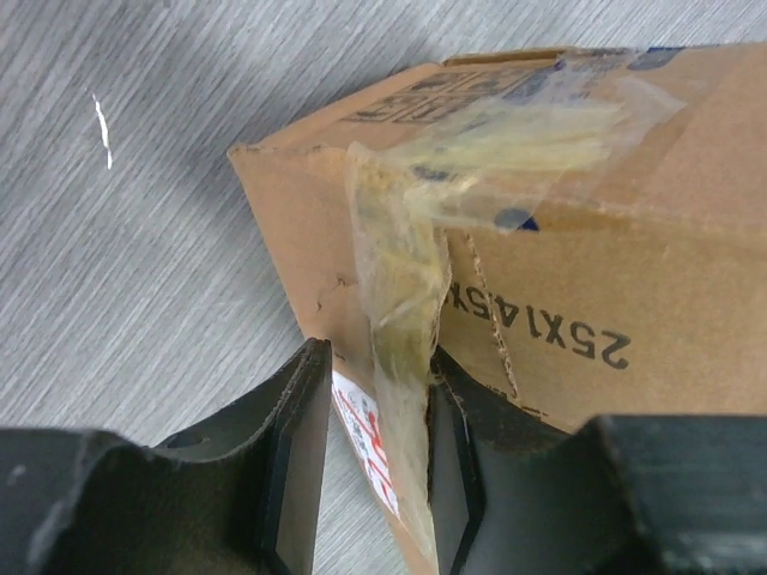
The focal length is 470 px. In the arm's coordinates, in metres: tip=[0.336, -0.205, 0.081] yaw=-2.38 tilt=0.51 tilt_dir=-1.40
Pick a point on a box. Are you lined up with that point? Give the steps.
Box: pixel (659, 221)
Spot straight below the gripper: (374, 347)
Offset right in the picture ≈ 0.025 m
Offset up in the picture ≈ 0.061 m
Picture right, in the arm's axes = (cos(yaw), sin(yaw)) = (cos(-2.38), sin(-2.38)) = (-0.724, -0.690)
Picture up, in the arm's axes = (-sin(yaw), cos(yaw)) = (0.690, -0.724)
Move = offset right × picture right + offset up × picture up = 0.025 × (-0.724, -0.690) + 0.061 × (0.690, -0.724) = (0.024, -0.061) m
Goal = tip + move = (0.336, -0.205) + (0.024, -0.061) = (0.360, -0.266) m
Distance to move = √(0.024² + (-0.061)²) = 0.066 m
Lined up (within 0.02 m)? 0.066 ≥ 0.02, so no
